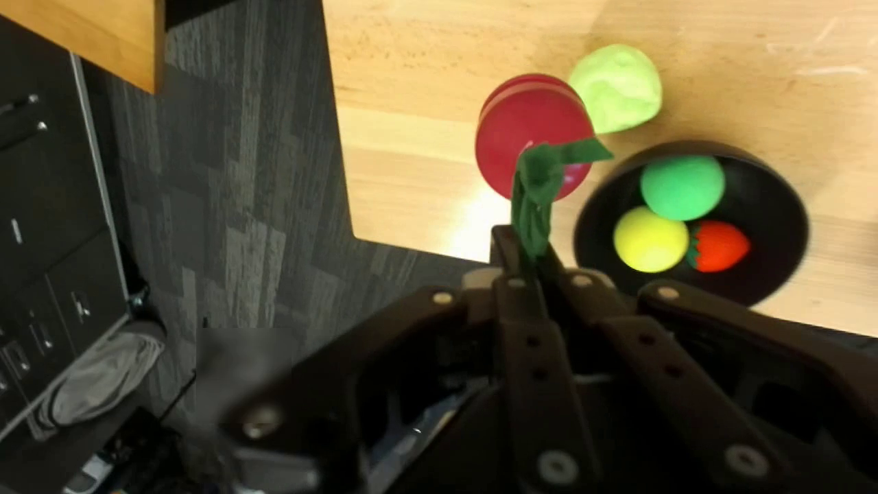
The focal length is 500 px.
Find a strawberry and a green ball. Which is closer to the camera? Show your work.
Strawberry: pixel (721, 245), depth ~ 41.7 cm
Green ball: pixel (683, 186), depth ~ 37.2 cm
Compare the depths: 37.2 < 41.7
Answer: green ball
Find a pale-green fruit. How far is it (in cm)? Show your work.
Location: (618, 89)
Endpoints: (598, 49), (639, 125)
Apparent size = sqrt((639 - 598)**2 + (125 - 49)**2) = 86 px
Physical size ~ 6.3 cm
Depth = focal length * physical size / apparent size = 500 * 6.3 / 86 = 36.6 cm
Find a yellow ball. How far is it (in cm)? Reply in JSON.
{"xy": [650, 239], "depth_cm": 41.4}
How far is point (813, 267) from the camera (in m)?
0.43
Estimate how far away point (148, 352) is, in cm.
233.6
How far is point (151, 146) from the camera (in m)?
1.70
